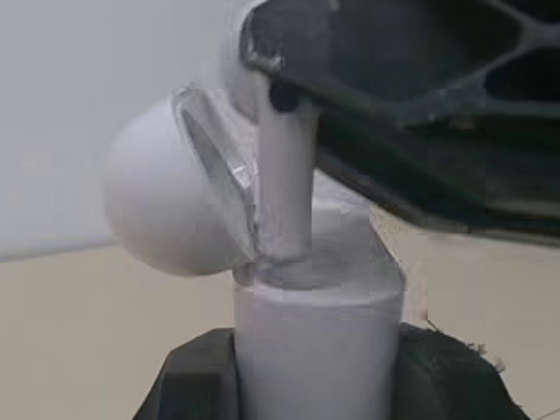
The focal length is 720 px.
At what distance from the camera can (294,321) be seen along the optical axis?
0.254ft

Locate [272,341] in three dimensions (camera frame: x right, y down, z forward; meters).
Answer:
(-0.001, 0.015, 0.079)

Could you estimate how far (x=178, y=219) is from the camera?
76 mm

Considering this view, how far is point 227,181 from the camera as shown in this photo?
0.076m

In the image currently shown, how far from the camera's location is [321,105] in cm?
6.5

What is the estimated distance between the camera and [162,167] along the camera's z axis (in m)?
0.075

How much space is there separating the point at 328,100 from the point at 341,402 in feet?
0.118

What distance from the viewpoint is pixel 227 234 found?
7.6cm

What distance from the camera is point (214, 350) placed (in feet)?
0.278

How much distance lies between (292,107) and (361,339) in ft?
0.091

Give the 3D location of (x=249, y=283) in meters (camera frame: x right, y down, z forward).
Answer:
(-0.004, 0.008, 0.080)

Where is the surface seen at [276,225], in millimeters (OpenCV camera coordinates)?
(0, 2, 75)

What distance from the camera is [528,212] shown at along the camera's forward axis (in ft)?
0.233

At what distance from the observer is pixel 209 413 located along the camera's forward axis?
0.235 feet
